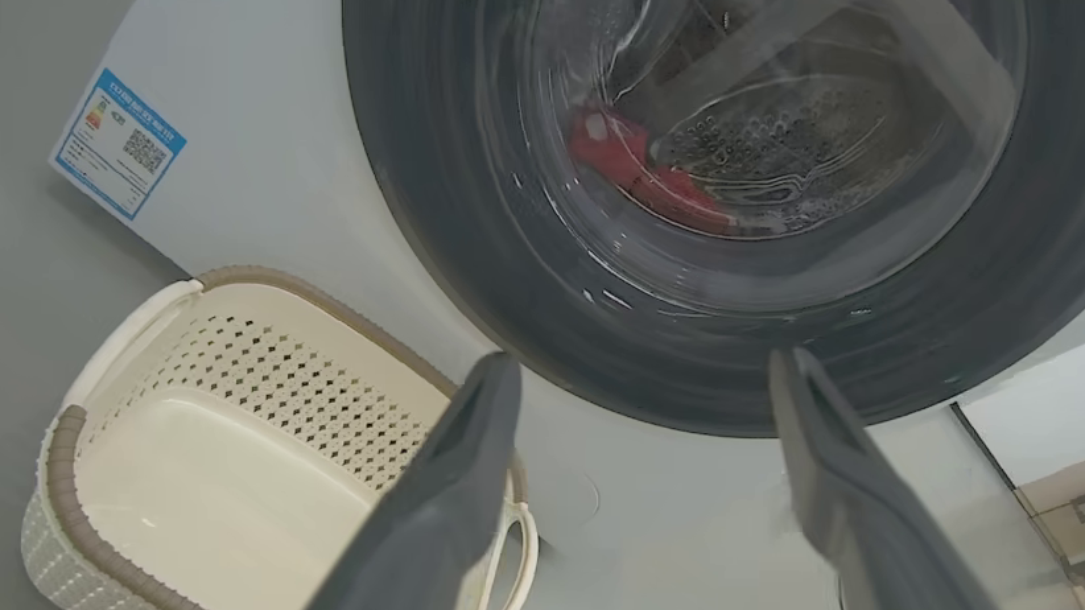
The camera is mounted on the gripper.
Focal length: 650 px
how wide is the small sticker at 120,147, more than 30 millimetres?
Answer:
yes
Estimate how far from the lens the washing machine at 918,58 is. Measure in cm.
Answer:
The washing machine at 918,58 sits about 35.9 centimetres away.
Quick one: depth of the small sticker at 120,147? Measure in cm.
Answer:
The small sticker at 120,147 sits about 40.4 centimetres away.
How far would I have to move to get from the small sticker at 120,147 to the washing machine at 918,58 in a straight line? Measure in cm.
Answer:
They're about 49.2 centimetres apart.
